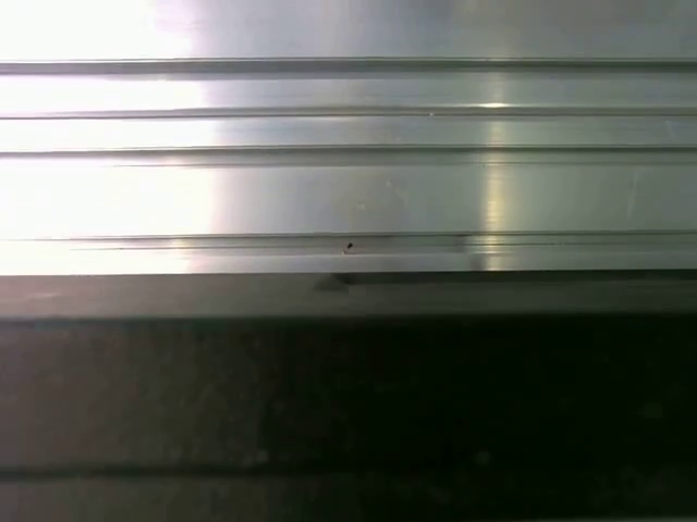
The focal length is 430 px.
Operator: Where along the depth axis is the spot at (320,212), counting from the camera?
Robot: 0.196 metres
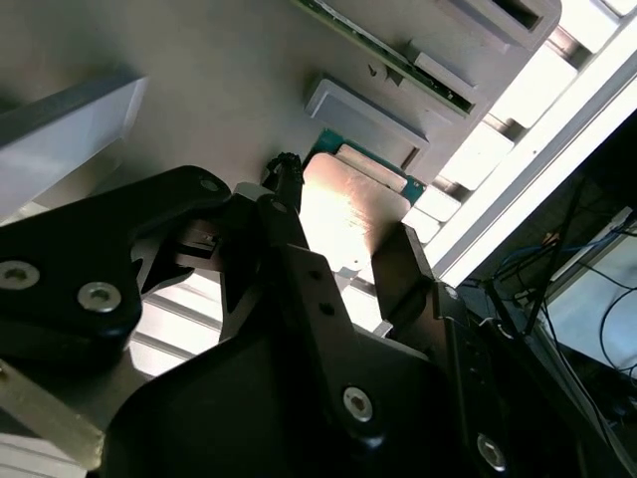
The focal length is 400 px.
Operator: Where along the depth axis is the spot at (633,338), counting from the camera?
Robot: 1.256 metres
